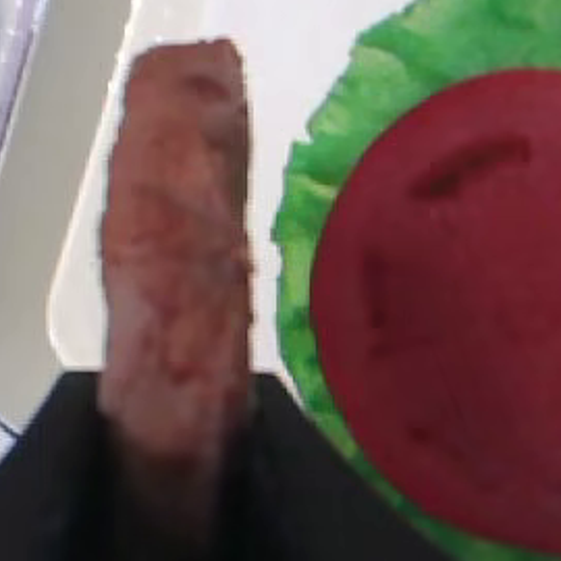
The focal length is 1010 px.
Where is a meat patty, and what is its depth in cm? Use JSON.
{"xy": [175, 385], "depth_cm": 9.9}
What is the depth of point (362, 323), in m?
0.190
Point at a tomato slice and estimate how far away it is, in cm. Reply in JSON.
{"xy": [559, 308], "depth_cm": 17.0}
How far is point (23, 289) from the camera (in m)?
0.278
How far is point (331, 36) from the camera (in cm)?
23.1
